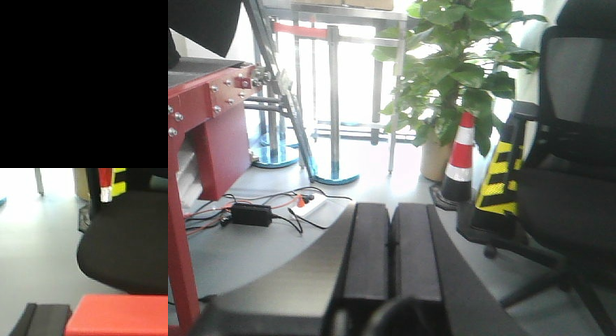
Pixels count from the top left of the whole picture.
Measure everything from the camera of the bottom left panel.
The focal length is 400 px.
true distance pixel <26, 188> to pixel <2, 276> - 0.79 m
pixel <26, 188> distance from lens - 2.39 m
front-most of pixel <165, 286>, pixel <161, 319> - pixel <161, 319>
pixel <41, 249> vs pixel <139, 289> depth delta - 0.90 m
